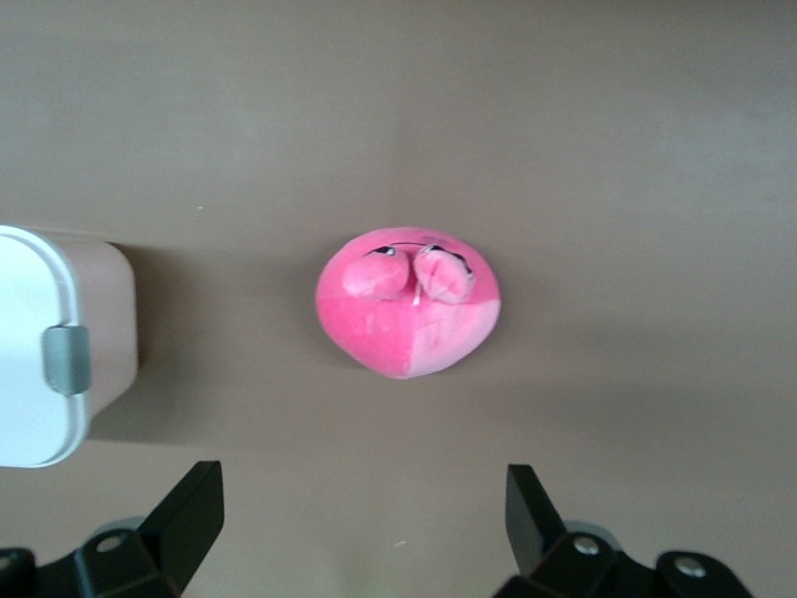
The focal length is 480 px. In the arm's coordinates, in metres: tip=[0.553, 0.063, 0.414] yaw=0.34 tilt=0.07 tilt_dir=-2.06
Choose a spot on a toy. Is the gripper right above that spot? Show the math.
Toy: pixel (407, 298)
Spot straight below the gripper: (403, 316)
Offset right in the image ≈ 0.005 m
Offset up in the image ≈ 0.017 m
Image right, in the arm's axes = (cos(yaw), sin(yaw)) = (cos(0.34), sin(0.34)) = (0.943, 0.333)
Image up, in the arm's axes = (-sin(yaw), cos(yaw)) = (-0.333, 0.943)
Move = offset right × image right + offset up × image up = 0.005 × (0.943, 0.333) + 0.017 × (-0.333, 0.943) = (-0.001, 0.018) m
Target = tip + move = (0.553, 0.063) + (-0.001, 0.018) = (0.552, 0.081) m
Distance to move = √((-0.001)² + 0.018²) = 0.018 m
Lined up (within 0.02 m)? 0.018 < 0.02, so yes
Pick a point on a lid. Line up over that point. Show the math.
Lid: pixel (42, 335)
Spot straight below the gripper: (403, 316)
Offset right in the image ≈ -0.326 m
Offset up in the image ≈ -0.012 m
Image right, in the arm's axes = (cos(yaw), sin(yaw)) = (cos(0.34), sin(0.34)) = (0.943, 0.333)
Image up, in the arm's axes = (-sin(yaw), cos(yaw)) = (-0.333, 0.943)
Move = offset right × image right + offset up × image up = -0.326 × (0.943, 0.333) + (-0.012) × (-0.333, 0.943) = (-0.303, -0.120) m
Target = tip + move = (0.553, 0.063) + (-0.303, -0.120) = (0.250, -0.057) m
Distance to move = √((-0.303)² + (-0.120)²) = 0.326 m
Lined up before the move (within 0.02 m)? 0.326 ≥ 0.02, so no
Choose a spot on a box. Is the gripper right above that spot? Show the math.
Box: pixel (67, 293)
Spot straight below the gripper: (403, 316)
Offset right in the image ≈ -0.307 m
Offset up in the image ≈ 0.025 m
Image right, in the arm's axes = (cos(yaw), sin(yaw)) = (cos(0.34), sin(0.34)) = (0.943, 0.333)
Image up, in the arm's axes = (-sin(yaw), cos(yaw)) = (-0.333, 0.943)
Move = offset right × image right + offset up × image up = -0.307 × (0.943, 0.333) + 0.025 × (-0.333, 0.943) = (-0.298, -0.079) m
Target = tip + move = (0.553, 0.063) + (-0.298, -0.079) = (0.255, -0.016) m
Distance to move = √((-0.298)² + (-0.079)²) = 0.308 m
Lined up (within 0.02 m)? 0.308 ≥ 0.02, so no
